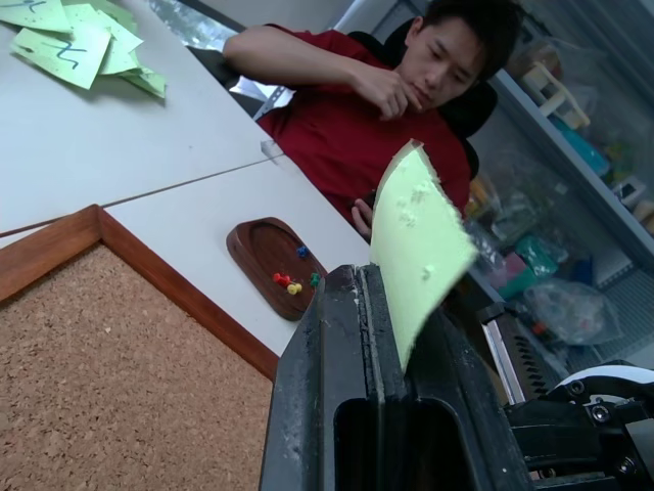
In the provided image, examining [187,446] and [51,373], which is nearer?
[51,373]

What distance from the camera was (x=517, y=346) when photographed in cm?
17.1

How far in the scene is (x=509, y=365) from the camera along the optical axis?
0.548 feet

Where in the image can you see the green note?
(419,239)

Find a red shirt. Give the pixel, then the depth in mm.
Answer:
[347, 133], 807 mm

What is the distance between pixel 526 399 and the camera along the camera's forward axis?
15.0 centimetres

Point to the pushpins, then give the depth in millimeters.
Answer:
(294, 287), 360 millimeters

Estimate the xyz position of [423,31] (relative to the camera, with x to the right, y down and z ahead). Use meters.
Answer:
(0.187, -0.418, 0.772)

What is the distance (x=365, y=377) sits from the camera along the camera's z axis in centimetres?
6.1

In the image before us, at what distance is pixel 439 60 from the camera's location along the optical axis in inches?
29.93

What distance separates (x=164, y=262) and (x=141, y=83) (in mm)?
242

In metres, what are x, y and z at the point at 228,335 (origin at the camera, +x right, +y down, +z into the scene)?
(-0.064, 0.057, 0.262)

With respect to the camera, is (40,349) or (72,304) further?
(72,304)

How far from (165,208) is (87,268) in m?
0.102

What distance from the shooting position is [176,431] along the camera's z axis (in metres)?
0.197

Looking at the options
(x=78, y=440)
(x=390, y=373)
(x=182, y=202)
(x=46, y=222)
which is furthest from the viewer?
(x=182, y=202)

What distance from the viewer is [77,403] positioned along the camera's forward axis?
17.1 centimetres

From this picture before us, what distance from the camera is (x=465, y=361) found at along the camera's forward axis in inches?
2.58

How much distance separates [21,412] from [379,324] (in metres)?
0.160

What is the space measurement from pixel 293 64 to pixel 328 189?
254 millimetres
